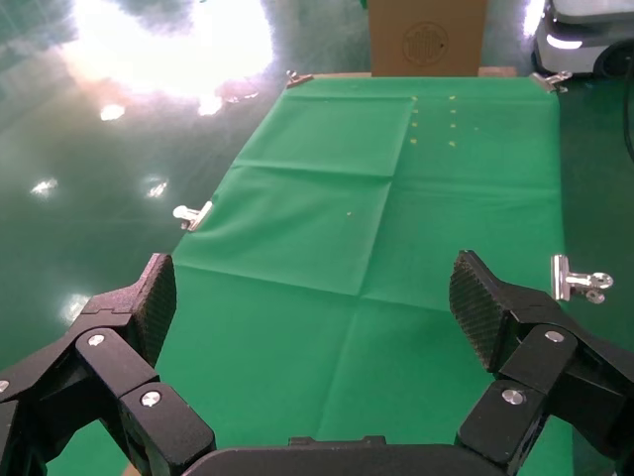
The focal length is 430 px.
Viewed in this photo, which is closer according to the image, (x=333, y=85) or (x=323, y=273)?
(x=323, y=273)

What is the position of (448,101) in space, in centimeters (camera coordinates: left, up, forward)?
(-26.0, 27.2, 88.4)

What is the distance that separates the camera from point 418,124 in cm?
84.7

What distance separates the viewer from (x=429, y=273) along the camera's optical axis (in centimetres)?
62.8

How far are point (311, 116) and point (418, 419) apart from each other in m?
0.617

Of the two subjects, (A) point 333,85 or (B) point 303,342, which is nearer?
(B) point 303,342

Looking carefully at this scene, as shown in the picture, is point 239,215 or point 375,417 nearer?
point 375,417

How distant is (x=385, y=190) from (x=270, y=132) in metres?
0.282

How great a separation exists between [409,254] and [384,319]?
0.370ft

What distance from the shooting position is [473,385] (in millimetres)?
533

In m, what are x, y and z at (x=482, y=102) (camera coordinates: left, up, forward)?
(-0.323, 0.265, 0.871)

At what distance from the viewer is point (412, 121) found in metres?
0.854

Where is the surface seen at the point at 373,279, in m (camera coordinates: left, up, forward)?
(-0.081, -0.059, 0.629)

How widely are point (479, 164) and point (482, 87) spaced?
0.241 meters

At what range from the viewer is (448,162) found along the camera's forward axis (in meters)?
0.769

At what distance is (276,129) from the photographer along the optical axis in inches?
34.57

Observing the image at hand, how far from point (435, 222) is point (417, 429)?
0.312 m

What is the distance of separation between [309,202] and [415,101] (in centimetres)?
34.4

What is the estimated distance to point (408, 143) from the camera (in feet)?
2.672

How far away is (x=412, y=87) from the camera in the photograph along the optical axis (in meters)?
0.930

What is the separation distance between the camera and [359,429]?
506 millimetres
